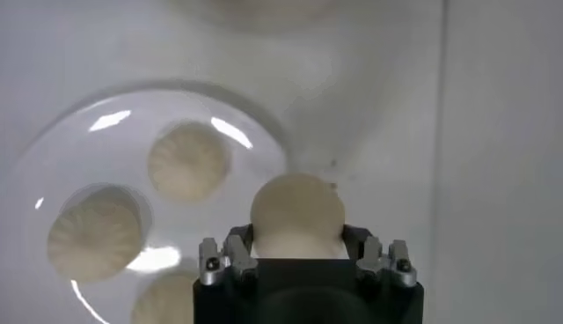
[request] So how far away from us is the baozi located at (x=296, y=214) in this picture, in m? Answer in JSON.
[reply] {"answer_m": 0.224}
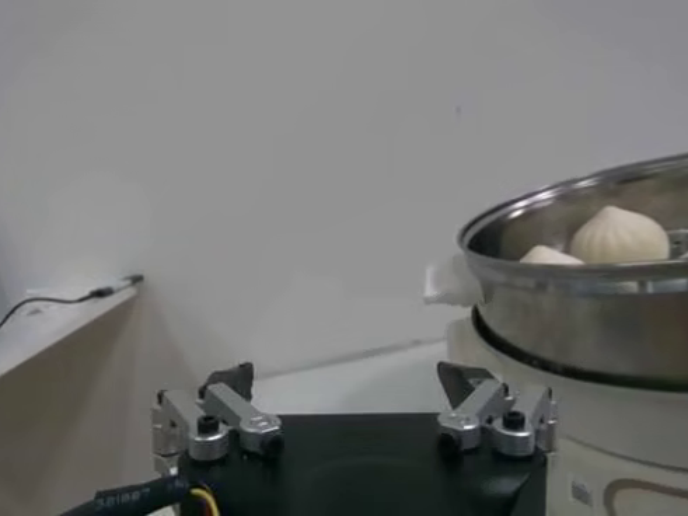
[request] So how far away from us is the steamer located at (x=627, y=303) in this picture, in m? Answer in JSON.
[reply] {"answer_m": 0.247}
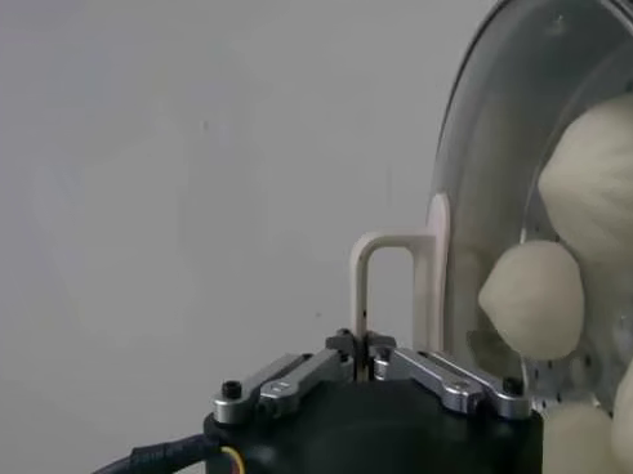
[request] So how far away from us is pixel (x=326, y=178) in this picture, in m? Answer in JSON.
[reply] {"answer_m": 0.510}
